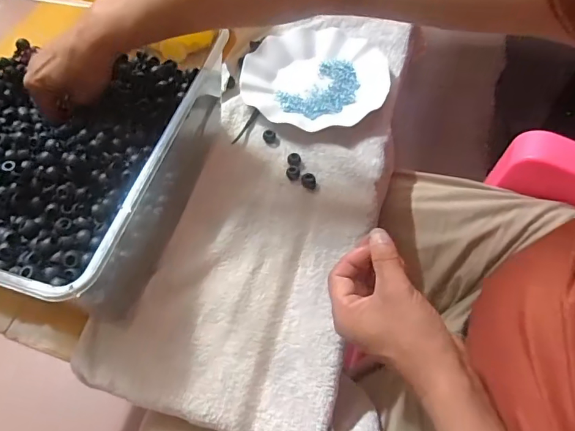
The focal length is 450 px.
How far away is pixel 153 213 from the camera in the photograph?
1.330 feet

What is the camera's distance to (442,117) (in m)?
1.027

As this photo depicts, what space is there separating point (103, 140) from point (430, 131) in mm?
822

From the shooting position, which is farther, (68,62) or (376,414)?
(376,414)

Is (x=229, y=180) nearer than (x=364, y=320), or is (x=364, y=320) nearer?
(x=364, y=320)

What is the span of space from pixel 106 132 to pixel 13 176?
0.309 feet

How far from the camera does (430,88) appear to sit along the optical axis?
3.198 feet

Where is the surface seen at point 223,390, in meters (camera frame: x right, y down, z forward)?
(-0.055, 0.146, 0.393)

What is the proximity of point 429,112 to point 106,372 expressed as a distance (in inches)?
34.34

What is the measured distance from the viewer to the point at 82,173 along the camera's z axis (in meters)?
0.412

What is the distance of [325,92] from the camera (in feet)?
1.864

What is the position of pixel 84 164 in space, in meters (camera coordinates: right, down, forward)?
(-0.196, -0.049, 0.415)

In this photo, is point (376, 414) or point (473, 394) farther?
point (376, 414)

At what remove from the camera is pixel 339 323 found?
38.0 cm

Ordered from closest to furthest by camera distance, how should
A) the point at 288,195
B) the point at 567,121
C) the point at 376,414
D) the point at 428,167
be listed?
the point at 376,414 → the point at 288,195 → the point at 567,121 → the point at 428,167

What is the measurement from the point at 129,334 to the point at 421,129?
0.847 m

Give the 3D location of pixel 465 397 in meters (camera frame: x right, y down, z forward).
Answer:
(0.120, 0.123, 0.333)

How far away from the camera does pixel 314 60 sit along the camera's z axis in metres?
0.598

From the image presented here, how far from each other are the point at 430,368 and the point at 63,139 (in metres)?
0.378

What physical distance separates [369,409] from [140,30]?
1.302 ft

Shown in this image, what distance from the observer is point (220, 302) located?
431mm

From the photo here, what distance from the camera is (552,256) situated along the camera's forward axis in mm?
438

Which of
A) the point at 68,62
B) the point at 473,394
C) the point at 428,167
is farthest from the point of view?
the point at 428,167
